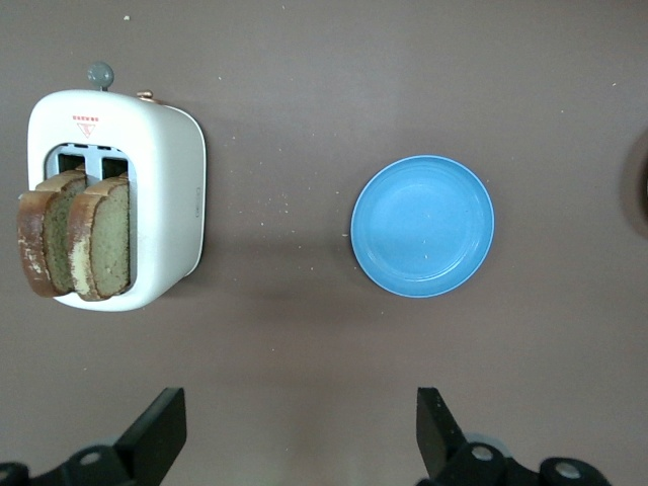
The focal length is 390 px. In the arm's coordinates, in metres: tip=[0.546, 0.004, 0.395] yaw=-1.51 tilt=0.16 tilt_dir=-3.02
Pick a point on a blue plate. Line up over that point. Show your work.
Blue plate: at (423, 217)
Going straight down, the gripper lands at: (316, 221)
Gap right in the image ≈ 0.151 m
Gap up in the image ≈ 0.004 m
Image right, in the arm's axes = (cos(yaw), sin(yaw)) = (cos(-1.51), sin(-1.51)) = (0.061, -0.998)
Image up, in the arm's axes = (-sin(yaw), cos(yaw)) = (0.998, 0.061)
Move = gap right × image right + gap up × image up = 0.151 × (0.061, -0.998) + 0.004 × (0.998, 0.061) = (0.013, -0.150) m
New position = tip + move = (0.546, 0.004) + (0.013, -0.150) = (0.559, -0.146) m
Length of the move = √(0.013² + (-0.150)²) = 0.151 m
Lined up to begin with (within 0.02 m)? 0.151 ≥ 0.02, so no
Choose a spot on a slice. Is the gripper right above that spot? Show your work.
Slice: at (97, 225)
Going straight down, the gripper lands at: (316, 221)
Gap right in the image ≈ -0.183 m
Gap up in the image ≈ 0.042 m
Image right, in the arm's axes = (cos(yaw), sin(yaw)) = (cos(-1.51), sin(-1.51)) = (0.061, -0.998)
Image up, in the arm's axes = (-sin(yaw), cos(yaw)) = (0.998, 0.061)
Move = gap right × image right + gap up × image up = -0.183 × (0.061, -0.998) + 0.042 × (0.998, 0.061) = (0.031, 0.185) m
New position = tip + move = (0.546, 0.004) + (0.031, 0.185) = (0.577, 0.189) m
Length of the move = √(0.031² + 0.185²) = 0.188 m
Lined up (within 0.02 m)? 0.188 ≥ 0.02, so no
